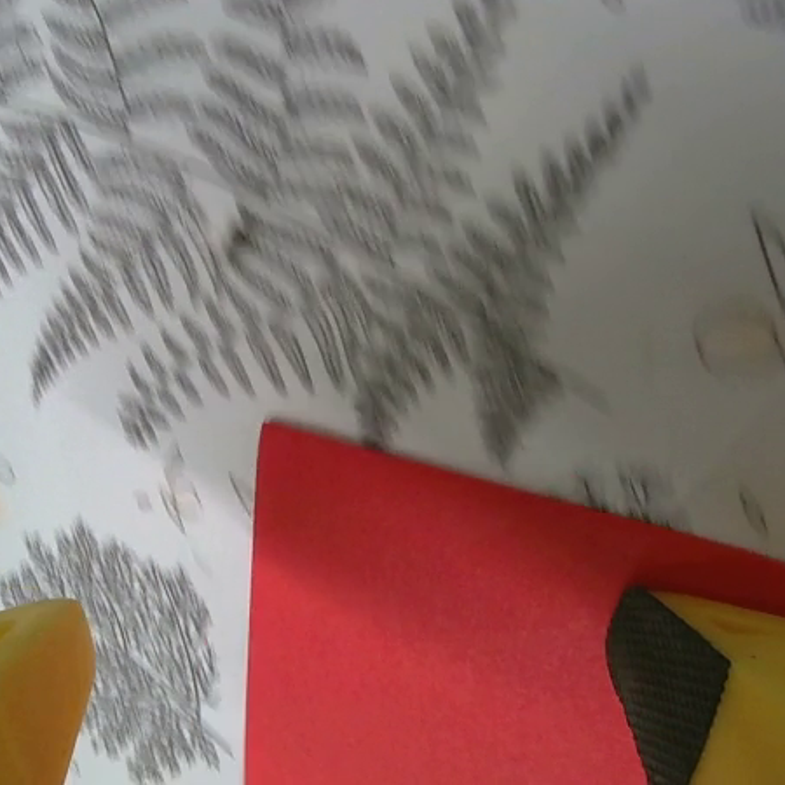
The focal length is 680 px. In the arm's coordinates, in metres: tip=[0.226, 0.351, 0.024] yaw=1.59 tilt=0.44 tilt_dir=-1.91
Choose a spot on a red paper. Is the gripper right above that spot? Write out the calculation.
Red paper: at (430, 602)
Going straight down, the gripper lands at: (393, 575)
Error right in the image ~ 0.006 m
Error up in the image ~ -0.003 m
Image right, in the arm's axes = (cos(yaw), sin(yaw)) = (cos(1.59), sin(1.59)) = (-0.019, 1.000)
Image up, in the arm's axes = (-sin(yaw), cos(yaw)) = (-1.000, -0.019)
Move = error right * image right + error up * image up = 0.006 * (-0.019, 1.000) + (-0.003) * (-1.000, -0.019) = (0.003, 0.006) m
New position = tip + move = (0.226, 0.351) + (0.003, 0.006) = (0.229, 0.357) m
Distance to move = sqrt(0.003**2 + 0.006**2) = 0.007 m
Lined up (within 0.02 m)? 0.007 < 0.02, so yes
